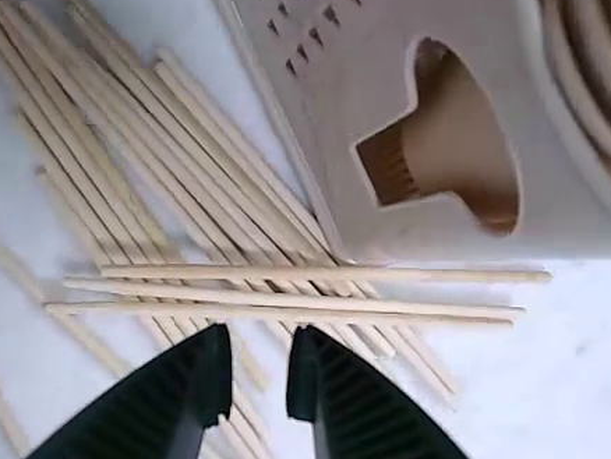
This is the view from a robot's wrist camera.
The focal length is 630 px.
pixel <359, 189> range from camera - 21.0 cm
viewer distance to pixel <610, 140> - 10.9 cm
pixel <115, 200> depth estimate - 24.7 cm
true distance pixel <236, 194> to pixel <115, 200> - 4.8 cm
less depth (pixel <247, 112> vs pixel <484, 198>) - pixel <484, 198>
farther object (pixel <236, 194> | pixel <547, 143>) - pixel <236, 194>
